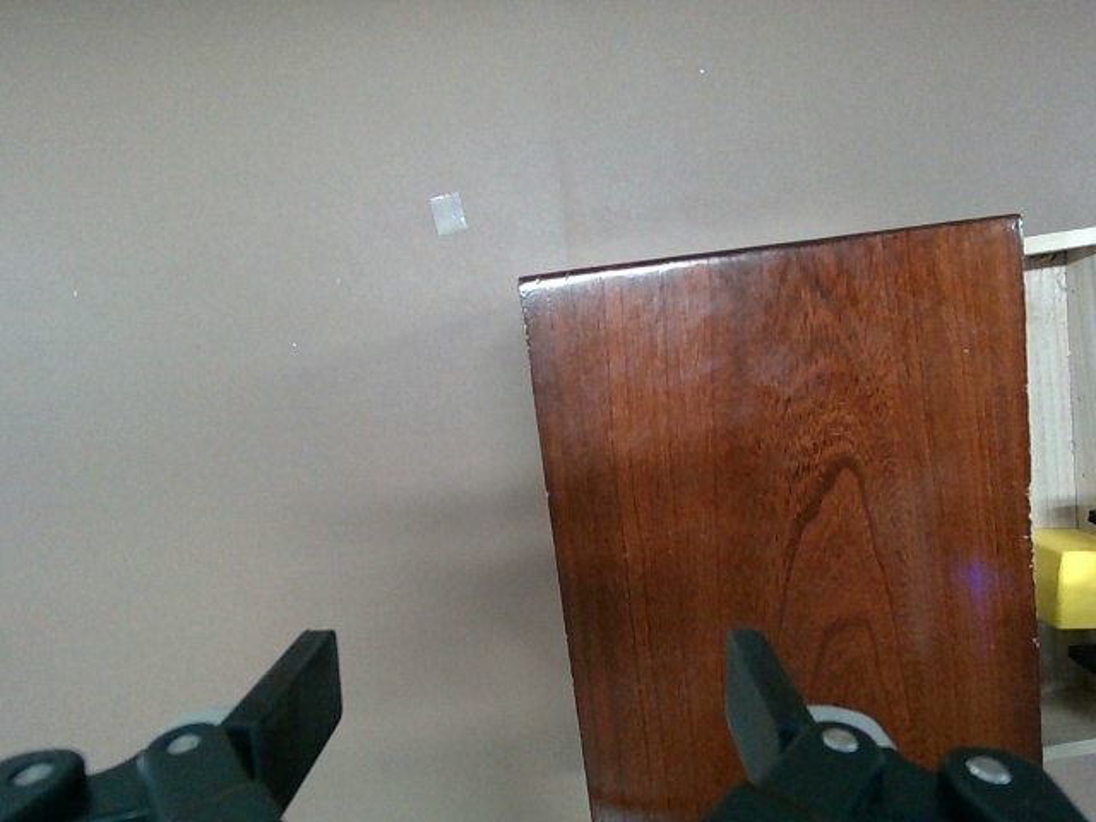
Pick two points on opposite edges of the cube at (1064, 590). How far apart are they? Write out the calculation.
Actual span ≈ 6.7 cm
Edges: (1064, 528), (1064, 631)
Apparent span = 631 - 528 = 103 px
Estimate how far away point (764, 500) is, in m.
0.348
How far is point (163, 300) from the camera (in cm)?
54.3
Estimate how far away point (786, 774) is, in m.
0.098
